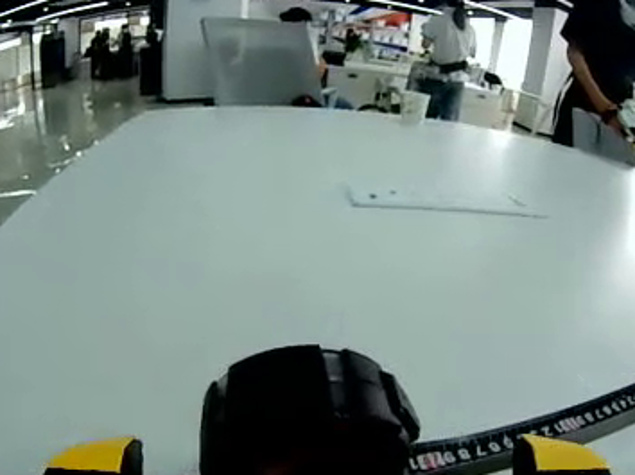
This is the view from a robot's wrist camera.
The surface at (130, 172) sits 21 inches from the camera.
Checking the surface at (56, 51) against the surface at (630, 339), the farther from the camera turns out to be the surface at (56, 51).
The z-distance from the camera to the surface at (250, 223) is 16 inches.
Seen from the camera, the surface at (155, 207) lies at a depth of 17 inches.
